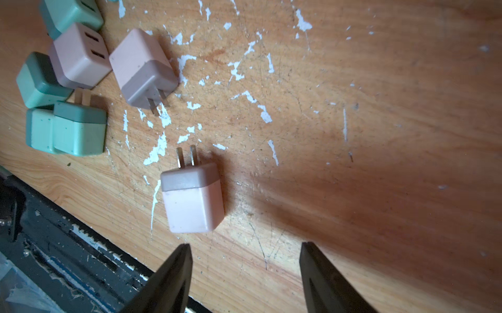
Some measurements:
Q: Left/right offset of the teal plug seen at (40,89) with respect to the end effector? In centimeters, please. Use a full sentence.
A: Lining my fingers up with the teal plug seen at (40,89) takes a sideways move of 21.4 cm to the left.
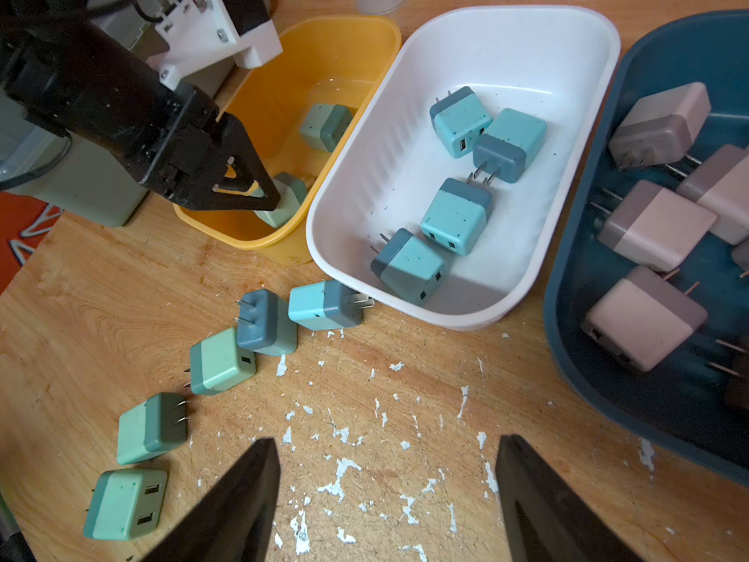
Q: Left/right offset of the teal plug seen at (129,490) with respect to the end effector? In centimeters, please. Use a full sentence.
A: Lining my fingers up with the teal plug seen at (129,490) takes a sideways move of 19.6 cm to the left.
